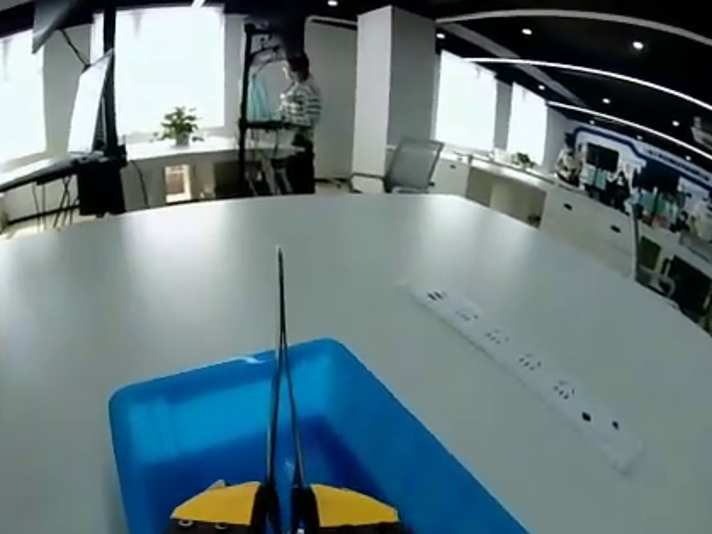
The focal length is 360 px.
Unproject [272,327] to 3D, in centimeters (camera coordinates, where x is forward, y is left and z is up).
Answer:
(28.6, 6.8, -4.9)

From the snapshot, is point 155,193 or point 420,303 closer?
point 420,303

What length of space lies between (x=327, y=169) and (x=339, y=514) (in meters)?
4.65

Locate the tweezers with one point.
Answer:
(282,369)

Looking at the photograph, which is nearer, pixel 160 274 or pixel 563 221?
pixel 160 274

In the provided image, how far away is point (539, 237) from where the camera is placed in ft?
2.51

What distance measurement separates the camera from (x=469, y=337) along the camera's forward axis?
312 mm

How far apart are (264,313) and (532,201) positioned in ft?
10.73

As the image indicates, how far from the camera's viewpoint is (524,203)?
3043 millimetres

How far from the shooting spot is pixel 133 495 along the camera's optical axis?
0.09 meters

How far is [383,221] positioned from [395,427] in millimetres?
510

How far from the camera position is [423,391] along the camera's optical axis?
0.24 m

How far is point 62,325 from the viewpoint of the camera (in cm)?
23.9

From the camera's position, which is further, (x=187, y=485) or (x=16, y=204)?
(x=16, y=204)

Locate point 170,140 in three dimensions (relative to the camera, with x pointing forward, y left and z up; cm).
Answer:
(264.5, 150.4, 114.5)

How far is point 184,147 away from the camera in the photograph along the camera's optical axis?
89.81 inches

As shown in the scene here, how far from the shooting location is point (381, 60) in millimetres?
3703

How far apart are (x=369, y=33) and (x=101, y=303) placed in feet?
14.84
